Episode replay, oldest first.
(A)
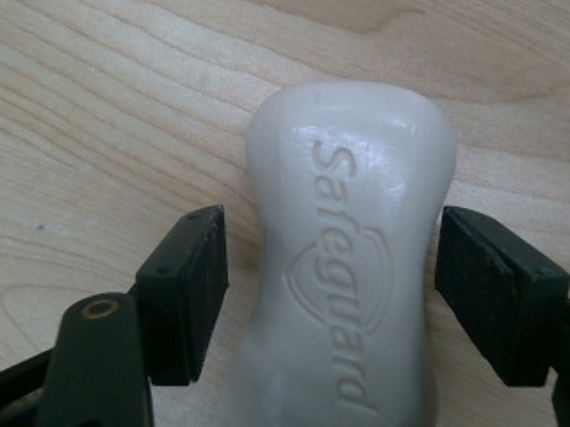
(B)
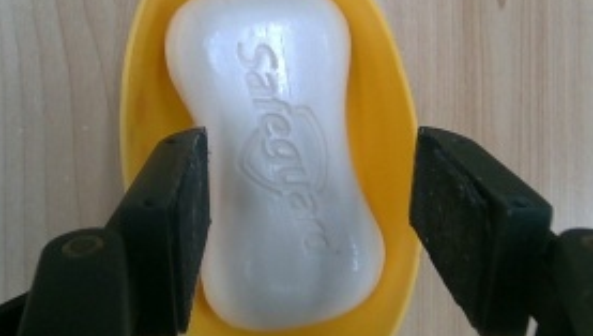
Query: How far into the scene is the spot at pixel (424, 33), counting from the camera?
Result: 7.3 inches
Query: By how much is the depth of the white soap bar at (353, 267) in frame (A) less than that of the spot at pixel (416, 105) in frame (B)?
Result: 4.6 inches
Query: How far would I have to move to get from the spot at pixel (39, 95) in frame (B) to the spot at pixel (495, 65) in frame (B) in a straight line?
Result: 6.9 inches
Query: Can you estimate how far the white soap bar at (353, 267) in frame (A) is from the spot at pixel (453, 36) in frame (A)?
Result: 3.3 inches
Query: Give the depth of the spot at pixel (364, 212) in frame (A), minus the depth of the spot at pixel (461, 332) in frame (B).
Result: -4.8 inches
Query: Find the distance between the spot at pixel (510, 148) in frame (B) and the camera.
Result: 7.7 inches
